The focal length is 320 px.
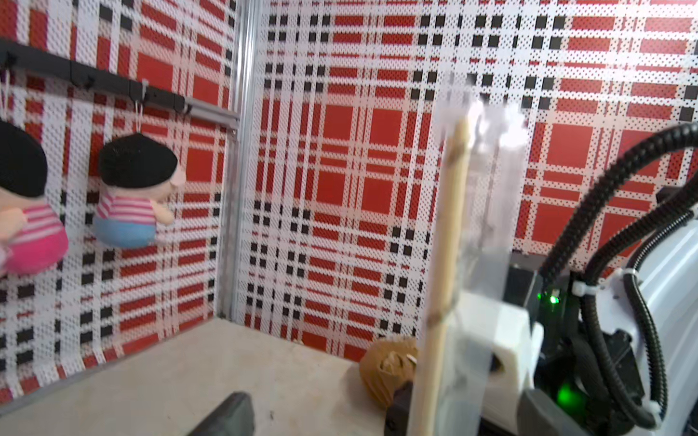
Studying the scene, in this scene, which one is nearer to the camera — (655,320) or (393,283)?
(655,320)

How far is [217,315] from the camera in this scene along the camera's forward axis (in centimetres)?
87.6

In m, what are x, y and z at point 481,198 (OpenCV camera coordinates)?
(0.034, -0.005, 0.080)

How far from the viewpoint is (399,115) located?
0.69 m

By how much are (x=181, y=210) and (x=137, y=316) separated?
213mm

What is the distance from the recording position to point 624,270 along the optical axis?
0.28 metres

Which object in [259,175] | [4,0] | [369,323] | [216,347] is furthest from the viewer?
[259,175]

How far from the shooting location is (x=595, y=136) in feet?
1.81

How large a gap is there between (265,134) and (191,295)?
0.40 m

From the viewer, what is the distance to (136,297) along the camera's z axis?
689 millimetres

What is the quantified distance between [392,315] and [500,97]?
1.577 ft

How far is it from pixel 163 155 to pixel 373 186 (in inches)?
15.24

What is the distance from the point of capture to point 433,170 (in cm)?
66.6

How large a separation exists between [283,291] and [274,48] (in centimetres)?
54.3

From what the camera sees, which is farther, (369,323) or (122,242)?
(369,323)

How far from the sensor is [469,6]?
0.62 m

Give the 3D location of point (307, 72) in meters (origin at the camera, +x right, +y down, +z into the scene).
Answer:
(-0.089, -0.312, 0.764)

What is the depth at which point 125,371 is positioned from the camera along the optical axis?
59.3cm

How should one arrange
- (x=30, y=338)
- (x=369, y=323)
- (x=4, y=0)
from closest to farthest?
(x=4, y=0), (x=30, y=338), (x=369, y=323)

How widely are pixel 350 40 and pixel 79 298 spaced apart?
26.87 inches

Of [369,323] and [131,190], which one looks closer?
[131,190]

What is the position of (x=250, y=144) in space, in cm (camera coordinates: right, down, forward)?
(-23.6, -16.8, 83.3)

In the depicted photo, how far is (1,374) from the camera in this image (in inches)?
20.90
